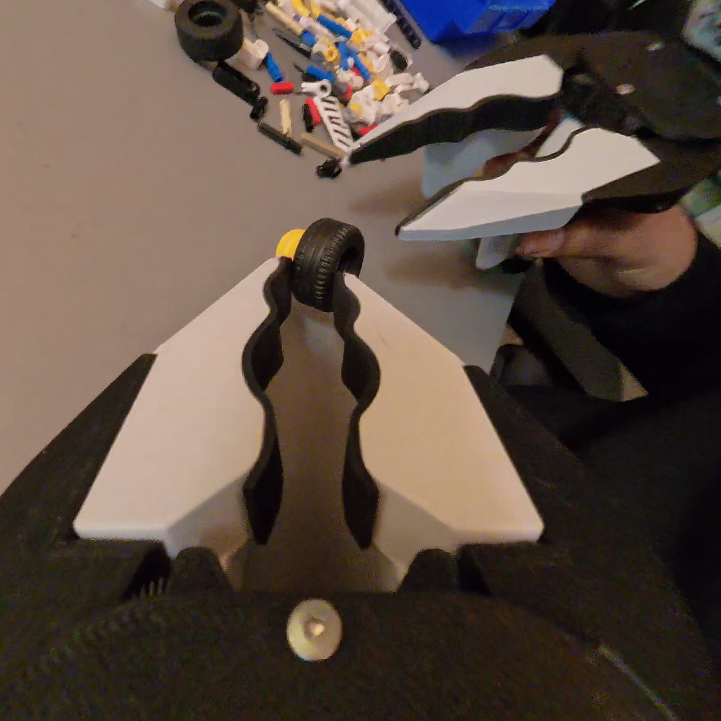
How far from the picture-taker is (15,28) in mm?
146

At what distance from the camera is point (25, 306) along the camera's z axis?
124 millimetres

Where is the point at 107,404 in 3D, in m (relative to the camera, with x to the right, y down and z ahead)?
(-0.047, 0.007, 0.081)

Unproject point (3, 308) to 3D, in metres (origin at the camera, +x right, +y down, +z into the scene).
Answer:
(-0.101, -0.016, 0.120)

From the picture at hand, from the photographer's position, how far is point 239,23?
0.622ft

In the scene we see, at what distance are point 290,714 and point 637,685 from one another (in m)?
0.04

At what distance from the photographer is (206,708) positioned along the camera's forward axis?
0.05 metres

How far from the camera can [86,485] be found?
0.07 meters

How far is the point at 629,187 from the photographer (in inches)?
6.70

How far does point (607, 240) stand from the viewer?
225 millimetres

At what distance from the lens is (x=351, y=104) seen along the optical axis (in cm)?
25.5

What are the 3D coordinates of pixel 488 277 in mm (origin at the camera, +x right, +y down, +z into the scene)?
(79, -56, 297)

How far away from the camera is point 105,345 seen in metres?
0.14
